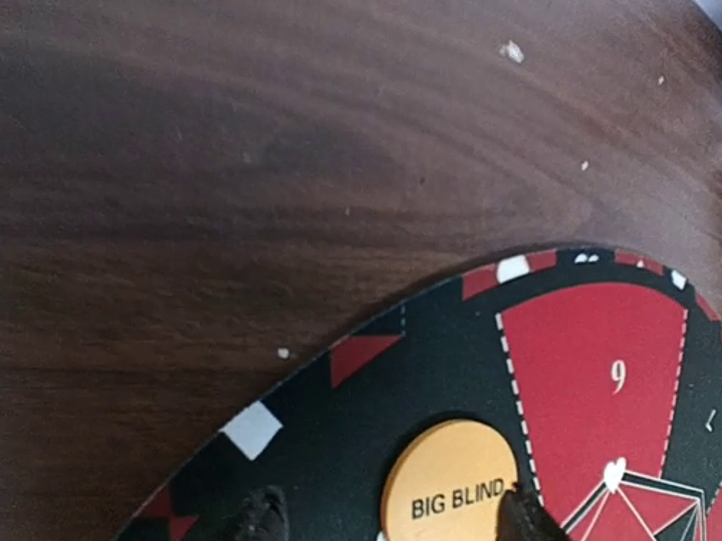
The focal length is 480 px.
the spot at pixel (367, 356) z-depth: 0.12 metres
spatial distance the spot at pixel (367, 356) to the spot at pixel (252, 138): 0.06 metres
the spot at pixel (278, 394) depth estimate: 0.11 metres
relative depth the spot at pixel (535, 432) wrt the spot at pixel (252, 138): 0.03 metres
the spot at pixel (48, 146) distance from viewpoint: 0.09 metres
true distance the spot at pixel (223, 374) to the spot at pixel (535, 432): 0.10 metres
camera-to-spot at pixel (235, 45) distance: 0.12 metres
